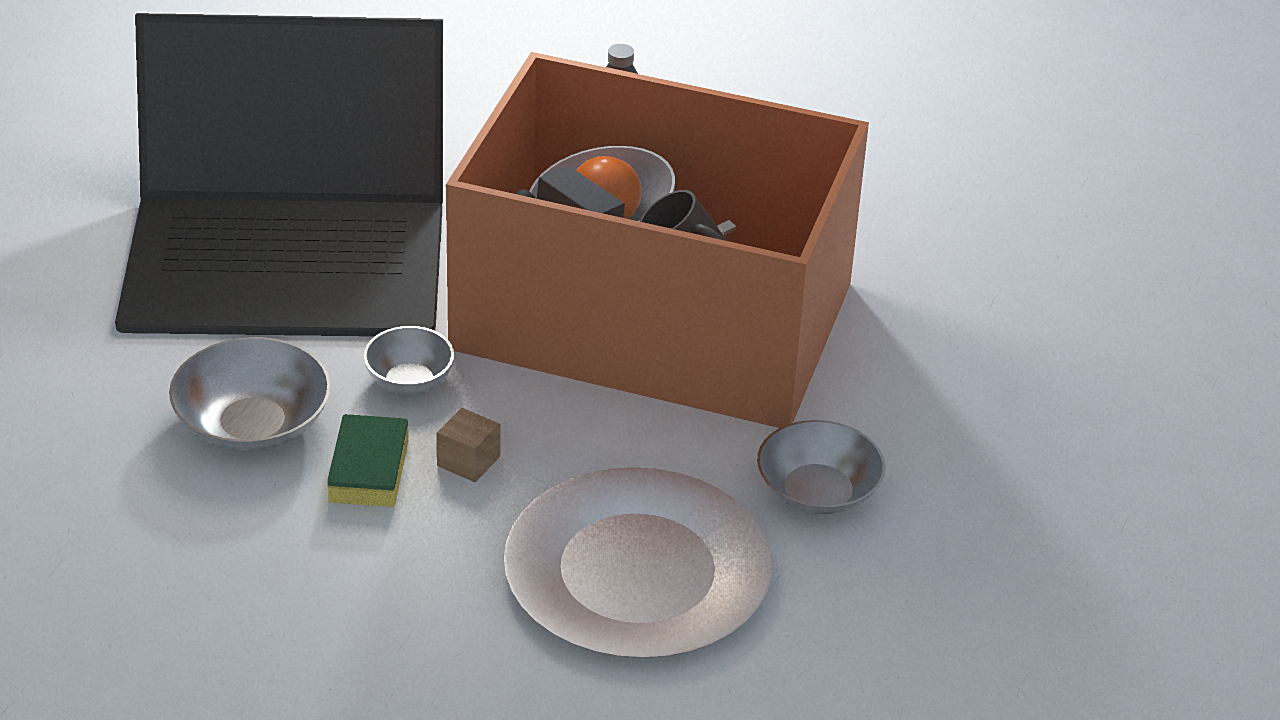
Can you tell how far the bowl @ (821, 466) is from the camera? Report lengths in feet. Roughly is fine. 9
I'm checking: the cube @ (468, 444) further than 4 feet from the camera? yes
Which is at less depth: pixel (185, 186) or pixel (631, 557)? pixel (631, 557)
